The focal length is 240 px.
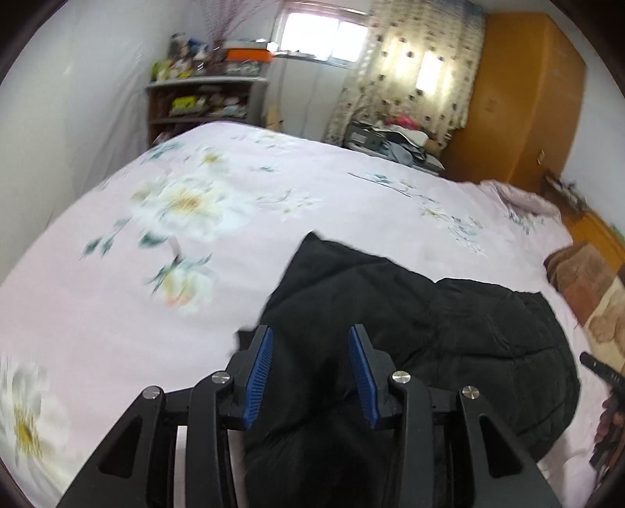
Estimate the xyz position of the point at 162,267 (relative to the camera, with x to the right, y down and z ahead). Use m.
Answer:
(-0.171, -0.001, 0.244)

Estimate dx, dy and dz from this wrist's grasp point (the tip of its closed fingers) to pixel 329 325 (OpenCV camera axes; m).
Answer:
(0.014, 0.004, 0.027)

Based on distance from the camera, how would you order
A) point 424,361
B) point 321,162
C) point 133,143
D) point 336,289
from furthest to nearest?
point 133,143 > point 321,162 > point 336,289 > point 424,361

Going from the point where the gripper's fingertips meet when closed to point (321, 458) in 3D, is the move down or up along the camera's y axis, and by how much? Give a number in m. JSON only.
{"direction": "down", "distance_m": 0.069}

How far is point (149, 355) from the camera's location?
175mm

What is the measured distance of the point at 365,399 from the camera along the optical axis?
0.076 metres

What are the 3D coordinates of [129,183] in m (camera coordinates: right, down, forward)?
(-0.320, -0.152, 0.320)

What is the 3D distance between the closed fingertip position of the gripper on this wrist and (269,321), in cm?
4.7

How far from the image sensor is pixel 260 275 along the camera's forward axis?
0.286m

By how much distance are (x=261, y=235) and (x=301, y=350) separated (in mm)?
225

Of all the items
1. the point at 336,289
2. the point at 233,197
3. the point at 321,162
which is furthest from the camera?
the point at 321,162

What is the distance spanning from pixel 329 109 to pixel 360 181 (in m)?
1.218

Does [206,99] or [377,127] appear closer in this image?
[206,99]

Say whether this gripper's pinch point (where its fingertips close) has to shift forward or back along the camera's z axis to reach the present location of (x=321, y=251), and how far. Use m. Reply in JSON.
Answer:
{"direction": "forward", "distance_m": 0.086}

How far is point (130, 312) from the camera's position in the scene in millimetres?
192

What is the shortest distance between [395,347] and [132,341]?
0.748 feet

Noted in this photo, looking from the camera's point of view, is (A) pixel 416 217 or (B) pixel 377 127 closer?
(A) pixel 416 217

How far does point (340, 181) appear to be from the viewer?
57.6 centimetres

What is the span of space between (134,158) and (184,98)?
46.5cm

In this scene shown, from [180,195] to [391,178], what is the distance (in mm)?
635

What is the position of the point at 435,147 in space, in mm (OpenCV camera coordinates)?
(890, -849, 1357)

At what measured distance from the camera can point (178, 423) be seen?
61 mm

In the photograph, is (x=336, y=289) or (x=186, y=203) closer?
(x=336, y=289)

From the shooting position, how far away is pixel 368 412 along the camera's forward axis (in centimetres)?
6.9

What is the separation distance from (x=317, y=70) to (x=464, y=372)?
1822 millimetres

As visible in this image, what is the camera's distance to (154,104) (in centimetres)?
98.9

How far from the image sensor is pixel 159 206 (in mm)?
308
